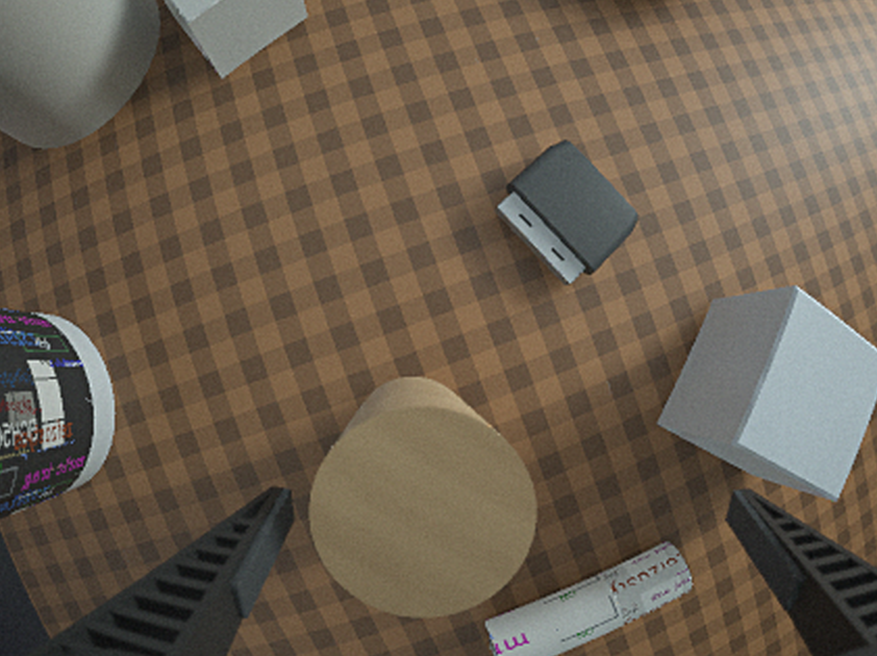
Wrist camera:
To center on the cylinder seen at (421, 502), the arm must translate left.
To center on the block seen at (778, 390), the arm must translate right.
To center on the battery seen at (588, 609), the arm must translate right.
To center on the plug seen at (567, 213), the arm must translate right.
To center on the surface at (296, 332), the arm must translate left.
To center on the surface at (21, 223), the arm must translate left.
